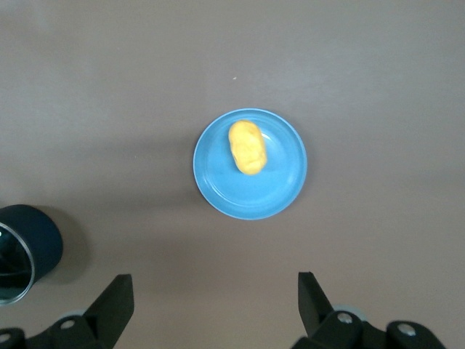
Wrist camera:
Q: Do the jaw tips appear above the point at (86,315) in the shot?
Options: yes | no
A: yes
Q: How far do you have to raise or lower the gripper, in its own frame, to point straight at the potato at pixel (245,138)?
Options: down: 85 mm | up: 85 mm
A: up: 85 mm
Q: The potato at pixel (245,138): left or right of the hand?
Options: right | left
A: right
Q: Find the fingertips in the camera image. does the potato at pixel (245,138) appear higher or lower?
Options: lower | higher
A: higher
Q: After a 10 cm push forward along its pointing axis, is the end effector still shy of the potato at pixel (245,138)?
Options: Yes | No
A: Yes
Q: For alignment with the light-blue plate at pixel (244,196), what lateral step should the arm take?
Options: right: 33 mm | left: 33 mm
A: right: 33 mm
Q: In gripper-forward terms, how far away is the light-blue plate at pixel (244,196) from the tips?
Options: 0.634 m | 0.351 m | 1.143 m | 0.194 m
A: 0.351 m
